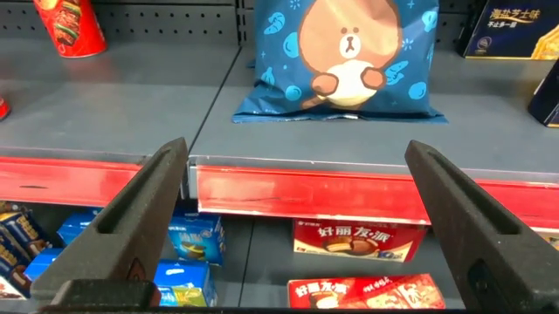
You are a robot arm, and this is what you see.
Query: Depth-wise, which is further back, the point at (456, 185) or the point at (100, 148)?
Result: The point at (100, 148).
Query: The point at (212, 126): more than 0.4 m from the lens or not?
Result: No.
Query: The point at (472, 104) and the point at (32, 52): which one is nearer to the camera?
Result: The point at (472, 104).
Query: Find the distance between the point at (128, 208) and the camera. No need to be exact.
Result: 0.08 m.
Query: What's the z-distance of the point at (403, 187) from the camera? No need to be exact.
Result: 0.24 m.
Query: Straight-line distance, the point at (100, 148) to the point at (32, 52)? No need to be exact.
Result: 0.33 m.
